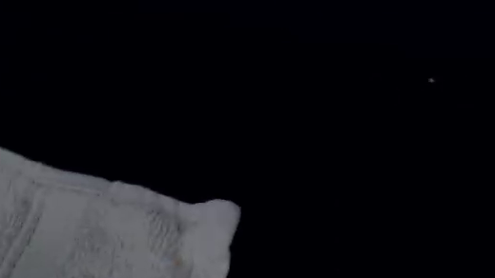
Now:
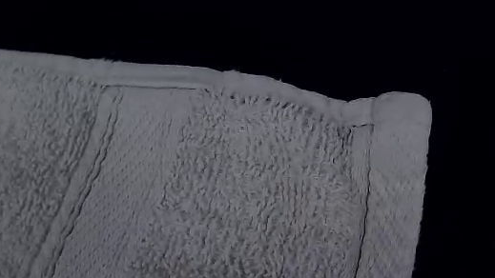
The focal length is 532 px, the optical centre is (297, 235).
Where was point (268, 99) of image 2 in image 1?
[137, 202]
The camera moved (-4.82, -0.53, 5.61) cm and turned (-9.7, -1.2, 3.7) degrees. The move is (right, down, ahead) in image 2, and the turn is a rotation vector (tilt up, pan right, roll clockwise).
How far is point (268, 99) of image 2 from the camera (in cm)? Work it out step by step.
In image 1: (137, 202)
Lens distortion: too large to triangulate
Depth by eye ≈ 13.0 cm
